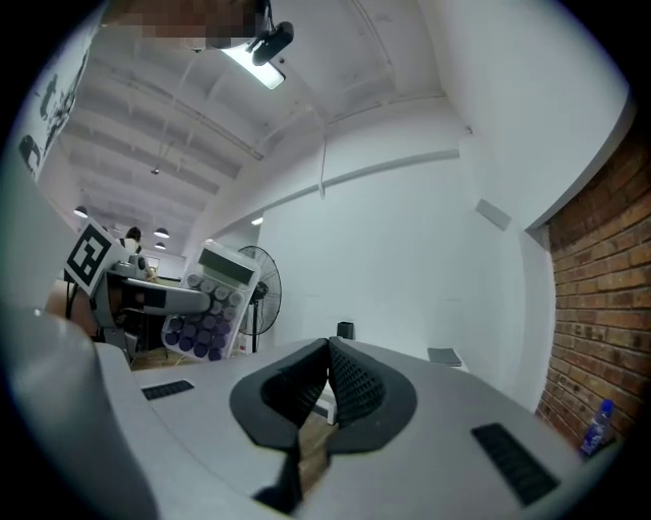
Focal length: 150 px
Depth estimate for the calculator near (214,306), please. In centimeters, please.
Around 16.7 centimeters.

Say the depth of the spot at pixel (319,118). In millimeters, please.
Around 1647 millimeters.

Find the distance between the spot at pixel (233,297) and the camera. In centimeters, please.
Around 18.2 centimeters.

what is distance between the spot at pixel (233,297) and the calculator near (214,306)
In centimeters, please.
Around 2.8 centimeters.

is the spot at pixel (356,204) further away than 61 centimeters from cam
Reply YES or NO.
YES.

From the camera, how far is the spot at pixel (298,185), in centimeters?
Around 173.3 centimeters.

